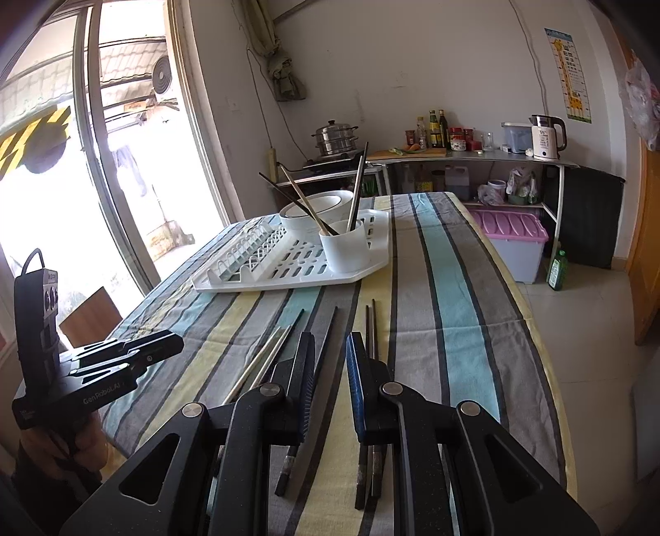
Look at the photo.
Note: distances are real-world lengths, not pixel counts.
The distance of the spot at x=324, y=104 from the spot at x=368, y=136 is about 41 centimeters.
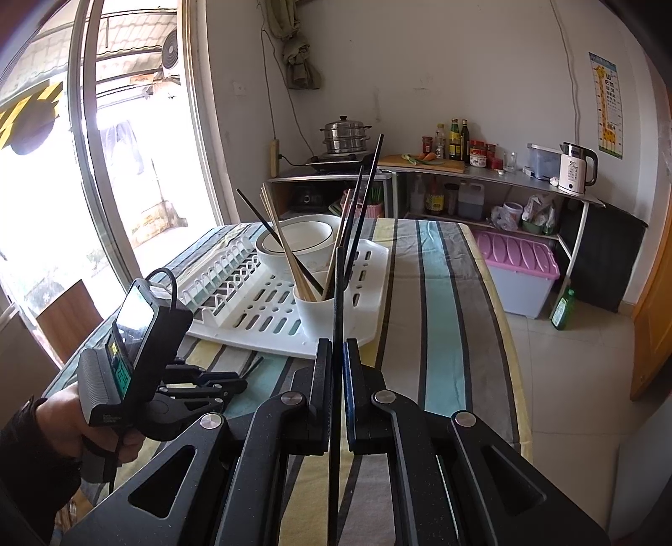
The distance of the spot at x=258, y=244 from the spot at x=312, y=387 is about 35 centimeters.
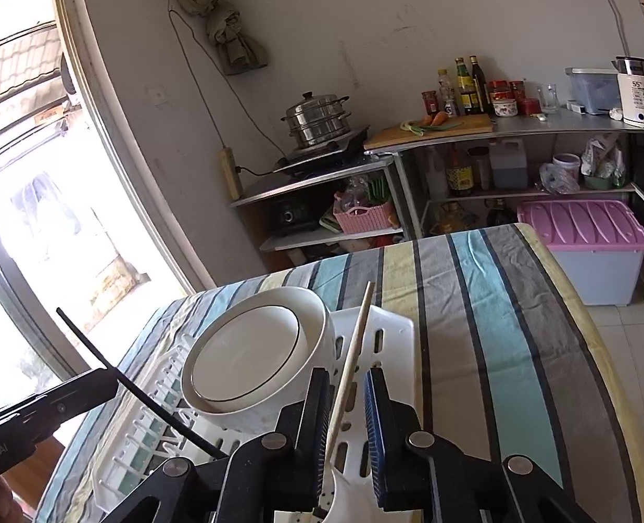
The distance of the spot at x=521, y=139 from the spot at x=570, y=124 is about 32 centimeters.
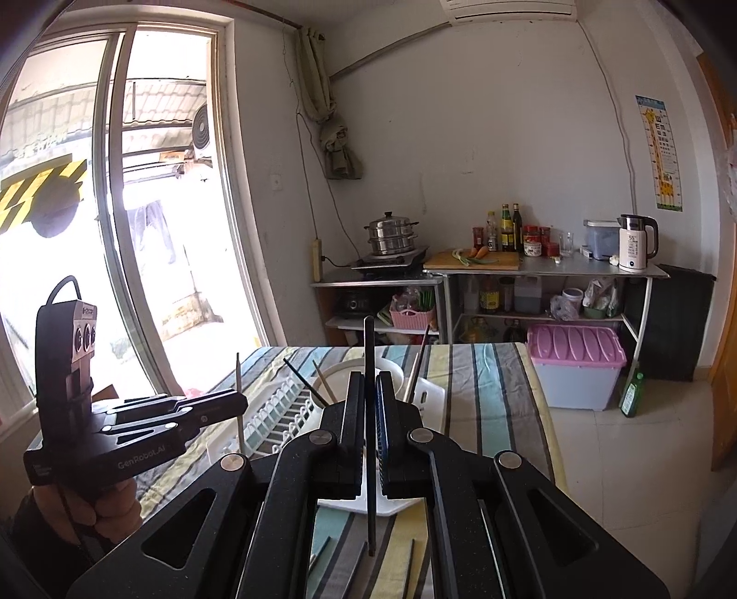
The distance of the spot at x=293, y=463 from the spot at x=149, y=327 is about 118 centimeters.
